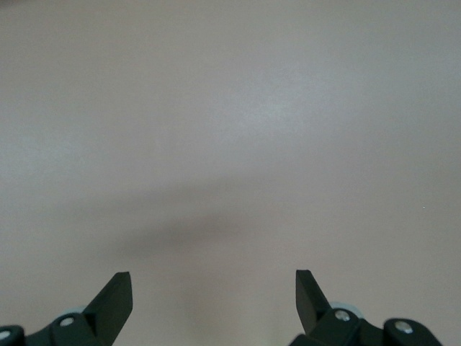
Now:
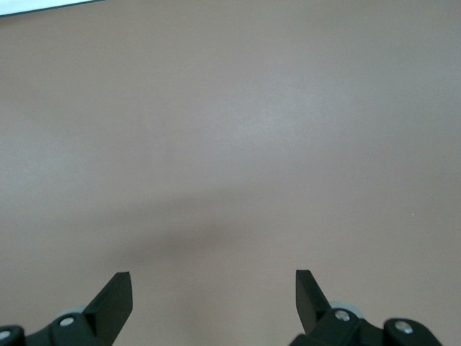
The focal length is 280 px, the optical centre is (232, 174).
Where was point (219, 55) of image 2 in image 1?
[224, 40]
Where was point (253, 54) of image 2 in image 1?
[260, 38]
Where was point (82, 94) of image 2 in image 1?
[82, 80]
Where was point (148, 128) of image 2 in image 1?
[150, 116]
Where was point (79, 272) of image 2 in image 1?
[80, 263]
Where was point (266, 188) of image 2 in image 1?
[272, 179]
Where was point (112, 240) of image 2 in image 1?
[114, 231]
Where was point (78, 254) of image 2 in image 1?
[79, 245]
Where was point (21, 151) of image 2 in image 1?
[20, 139]
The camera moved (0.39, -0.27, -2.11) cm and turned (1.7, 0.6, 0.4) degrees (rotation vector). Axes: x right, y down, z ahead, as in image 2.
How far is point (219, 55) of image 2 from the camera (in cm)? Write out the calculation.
Same point in image 1: (224, 40)
Lens distortion: small
With the camera's turn undone = (224, 40) rotated by (-1.7, -0.6, -0.4) degrees = (220, 50)
Shift in y = 50 - 55 = -5 px, too small to triangulate
Estimated depth ≈ 61.4 cm
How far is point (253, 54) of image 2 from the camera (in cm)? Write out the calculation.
Same point in image 1: (260, 38)
Lens distortion: small
With the camera's turn undone = (260, 38) rotated by (-1.7, -0.6, -0.4) degrees = (256, 48)
Shift in y = 48 - 54 = -6 px, too small to triangulate
Estimated depth ≈ 61.2 cm
